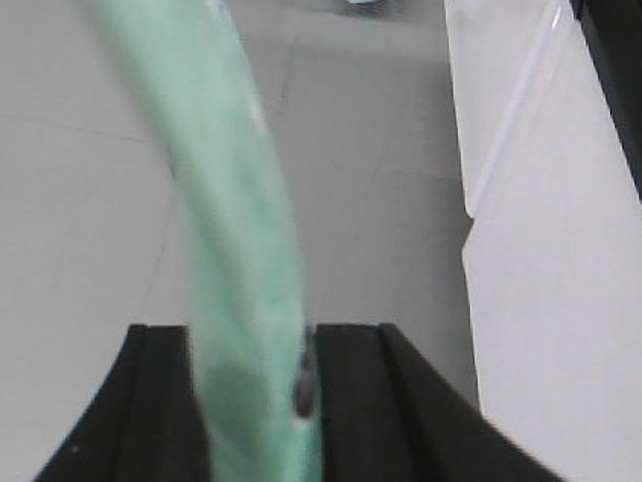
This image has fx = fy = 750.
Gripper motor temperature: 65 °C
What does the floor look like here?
It looks like a plain grey floor with faint straight lines, like large tiles.

What depth would a depth sensor at the camera report for the point at (216, 143)? Use millimeters.
92 mm.

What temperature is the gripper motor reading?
65 °C

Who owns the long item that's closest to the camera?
I can't tell who owns it from a photo.

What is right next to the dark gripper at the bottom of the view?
A long, pale green strip of something soft-looking is between the dark gripper's fingers.

